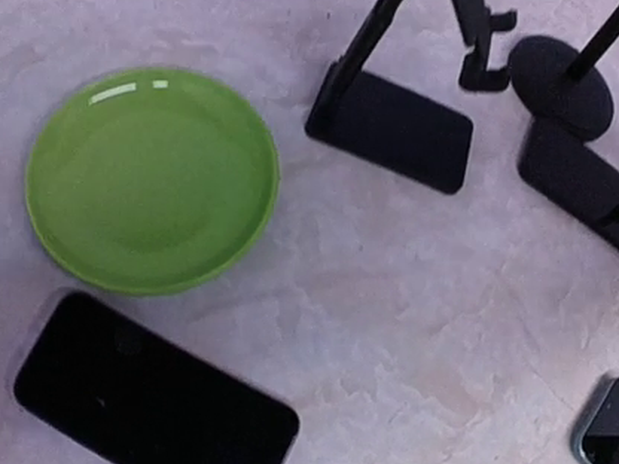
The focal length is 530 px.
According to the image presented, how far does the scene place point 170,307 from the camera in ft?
0.93

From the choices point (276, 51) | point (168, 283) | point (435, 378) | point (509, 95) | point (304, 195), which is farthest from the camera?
point (509, 95)

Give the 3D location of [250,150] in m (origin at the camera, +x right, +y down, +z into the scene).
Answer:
(-0.036, -0.050, 0.319)

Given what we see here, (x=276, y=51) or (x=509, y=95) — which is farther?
(x=509, y=95)

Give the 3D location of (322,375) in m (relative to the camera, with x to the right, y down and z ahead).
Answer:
(0.007, 0.080, 0.287)

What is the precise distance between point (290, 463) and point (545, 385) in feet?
0.58

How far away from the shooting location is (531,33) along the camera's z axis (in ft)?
1.50

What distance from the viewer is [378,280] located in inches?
12.49

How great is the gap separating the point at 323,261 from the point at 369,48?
0.13 metres

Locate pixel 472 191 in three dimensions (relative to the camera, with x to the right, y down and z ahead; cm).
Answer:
(11.5, -3.0, 36.1)

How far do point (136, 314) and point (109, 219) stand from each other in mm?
58

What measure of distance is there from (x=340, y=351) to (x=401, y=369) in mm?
38

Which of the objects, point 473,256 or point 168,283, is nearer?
point 168,283

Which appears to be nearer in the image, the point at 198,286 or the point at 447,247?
the point at 198,286

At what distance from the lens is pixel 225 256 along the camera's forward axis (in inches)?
11.24

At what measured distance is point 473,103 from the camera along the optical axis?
0.40 meters

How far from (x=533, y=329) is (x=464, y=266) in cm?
6.5

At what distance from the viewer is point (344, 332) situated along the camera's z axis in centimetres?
29.9

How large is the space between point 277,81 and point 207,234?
0.13 meters

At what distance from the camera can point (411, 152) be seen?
35.1cm

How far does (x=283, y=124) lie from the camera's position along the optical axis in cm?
34.7

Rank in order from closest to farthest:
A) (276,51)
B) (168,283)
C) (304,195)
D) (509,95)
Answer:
(168,283) → (304,195) → (276,51) → (509,95)

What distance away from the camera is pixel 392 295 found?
31.5 centimetres
